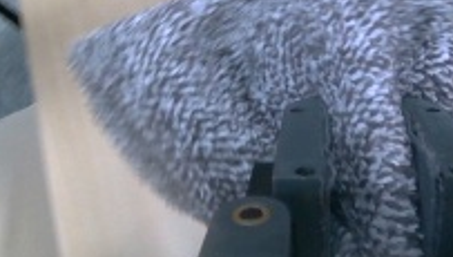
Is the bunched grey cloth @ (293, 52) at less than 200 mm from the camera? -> Yep
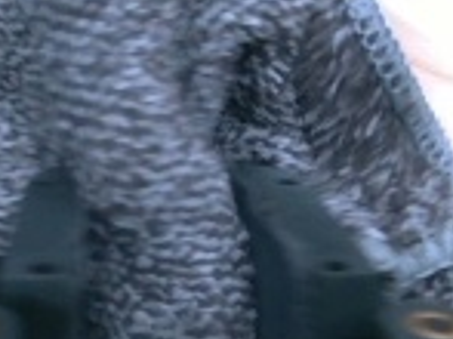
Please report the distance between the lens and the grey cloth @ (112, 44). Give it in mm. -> 80 mm, roughly.
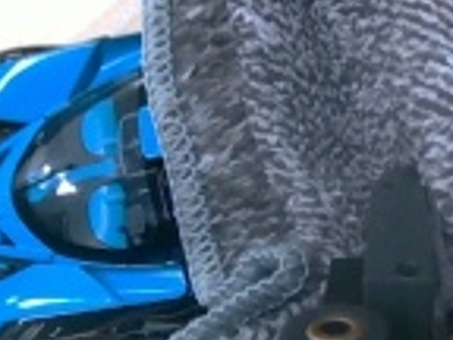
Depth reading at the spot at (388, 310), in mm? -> Roughly 70 mm from the viewpoint.
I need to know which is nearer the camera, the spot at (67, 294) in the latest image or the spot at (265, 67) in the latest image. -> The spot at (265, 67) in the latest image is nearer.
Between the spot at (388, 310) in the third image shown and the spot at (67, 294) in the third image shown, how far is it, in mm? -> My estimate is 84 mm.
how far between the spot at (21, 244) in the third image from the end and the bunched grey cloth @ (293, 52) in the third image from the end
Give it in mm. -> That's roughly 272 mm.
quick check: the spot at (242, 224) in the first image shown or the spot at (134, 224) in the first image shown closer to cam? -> The spot at (242, 224) in the first image shown is nearer the lens.
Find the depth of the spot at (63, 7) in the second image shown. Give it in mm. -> Estimated at 81 mm.
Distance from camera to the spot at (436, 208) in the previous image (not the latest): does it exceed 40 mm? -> Yep
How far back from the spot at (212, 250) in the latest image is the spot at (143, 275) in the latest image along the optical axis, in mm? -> The gap is 34 mm.
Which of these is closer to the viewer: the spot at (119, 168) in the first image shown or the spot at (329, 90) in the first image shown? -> The spot at (329, 90) in the first image shown is in front.
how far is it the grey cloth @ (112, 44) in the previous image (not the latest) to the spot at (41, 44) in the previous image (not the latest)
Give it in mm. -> My estimate is 11 mm.
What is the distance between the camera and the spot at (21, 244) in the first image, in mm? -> It's 320 mm away.
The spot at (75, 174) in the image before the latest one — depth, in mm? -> It's roughly 83 mm from the lens.
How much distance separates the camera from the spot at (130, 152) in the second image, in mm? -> About 79 mm.
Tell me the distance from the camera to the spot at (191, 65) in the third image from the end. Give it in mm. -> 111 mm, roughly.
